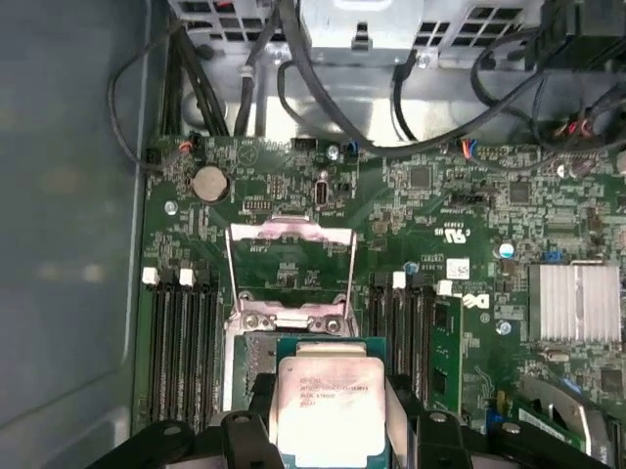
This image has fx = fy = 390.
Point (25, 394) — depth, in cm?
That's 14.3 centimetres.

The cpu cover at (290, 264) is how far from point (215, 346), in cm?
It's about 6.3 centimetres.

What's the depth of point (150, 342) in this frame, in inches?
8.7 inches.

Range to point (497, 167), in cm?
Looks like 21.3 centimetres.

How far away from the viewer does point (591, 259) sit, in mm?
The depth is 220 millimetres.

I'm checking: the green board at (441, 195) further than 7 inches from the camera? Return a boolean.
True

